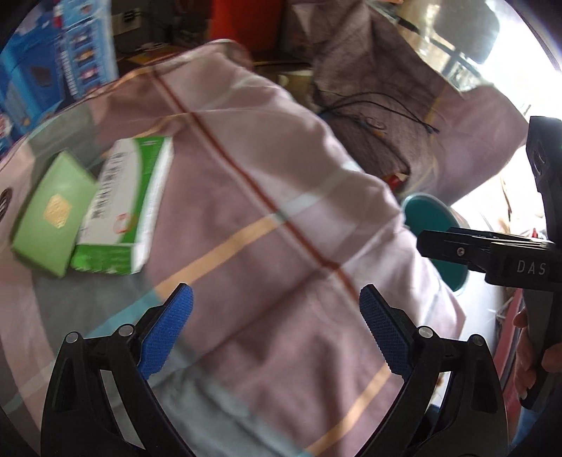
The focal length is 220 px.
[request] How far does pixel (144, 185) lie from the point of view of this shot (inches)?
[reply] around 6.9 in
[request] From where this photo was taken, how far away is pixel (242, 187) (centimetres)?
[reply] around 22.9 cm
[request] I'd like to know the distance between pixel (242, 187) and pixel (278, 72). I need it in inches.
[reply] around 17.5 in
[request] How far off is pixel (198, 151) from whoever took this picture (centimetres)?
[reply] around 24.4 cm
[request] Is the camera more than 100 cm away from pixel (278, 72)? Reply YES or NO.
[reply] NO
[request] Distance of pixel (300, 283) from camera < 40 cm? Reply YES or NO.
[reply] YES
